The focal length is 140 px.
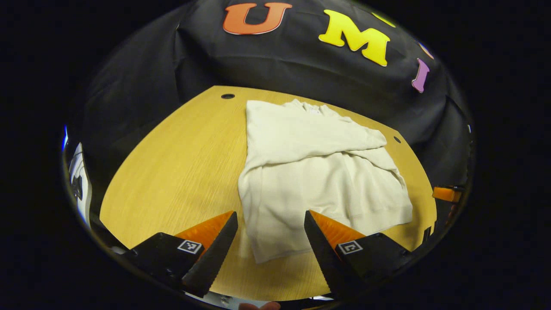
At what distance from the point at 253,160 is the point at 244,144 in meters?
0.061

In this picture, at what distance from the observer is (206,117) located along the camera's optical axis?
0.328m

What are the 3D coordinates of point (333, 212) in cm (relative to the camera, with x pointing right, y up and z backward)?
(9.1, -9.6, -18.2)

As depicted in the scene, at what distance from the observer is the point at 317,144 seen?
275mm

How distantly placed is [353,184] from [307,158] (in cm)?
10.4

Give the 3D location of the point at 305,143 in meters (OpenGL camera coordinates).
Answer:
(0.063, 0.034, -0.274)

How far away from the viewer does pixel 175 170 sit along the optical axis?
199 mm

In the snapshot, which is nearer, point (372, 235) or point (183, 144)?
point (372, 235)

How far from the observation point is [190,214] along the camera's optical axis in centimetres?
15.4

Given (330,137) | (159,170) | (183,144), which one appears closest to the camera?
(159,170)

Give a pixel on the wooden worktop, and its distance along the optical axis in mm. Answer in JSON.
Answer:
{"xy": [181, 163], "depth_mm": 210}

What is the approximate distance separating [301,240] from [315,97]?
0.595m

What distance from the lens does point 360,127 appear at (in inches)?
15.23

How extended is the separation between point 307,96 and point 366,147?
37.5 cm

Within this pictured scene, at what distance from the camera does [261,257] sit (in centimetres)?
13.0

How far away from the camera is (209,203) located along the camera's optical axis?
0.569ft

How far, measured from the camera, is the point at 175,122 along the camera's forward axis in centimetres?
29.9
